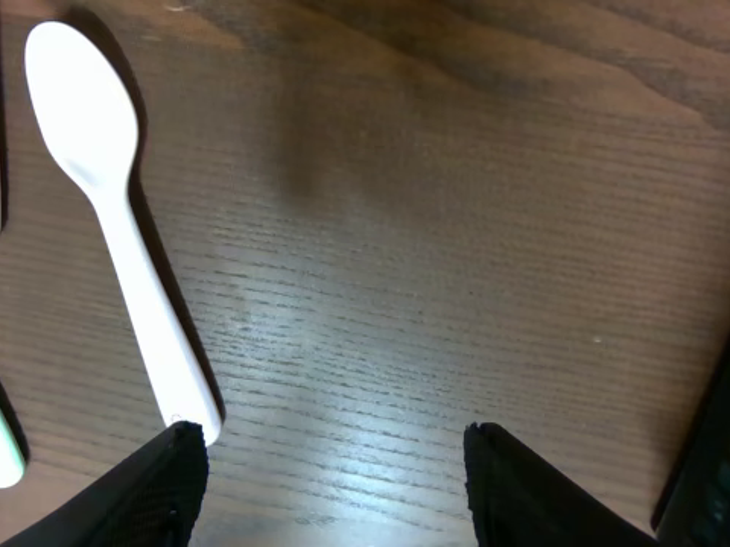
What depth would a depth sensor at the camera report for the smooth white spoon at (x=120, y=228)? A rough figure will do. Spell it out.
One hundred seventy-one millimetres
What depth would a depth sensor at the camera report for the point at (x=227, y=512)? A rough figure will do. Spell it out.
Two hundred nine millimetres
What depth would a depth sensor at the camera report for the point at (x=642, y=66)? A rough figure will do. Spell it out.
One hundred seventy-three millimetres
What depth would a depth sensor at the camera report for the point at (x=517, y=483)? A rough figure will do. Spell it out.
Seventy-two millimetres
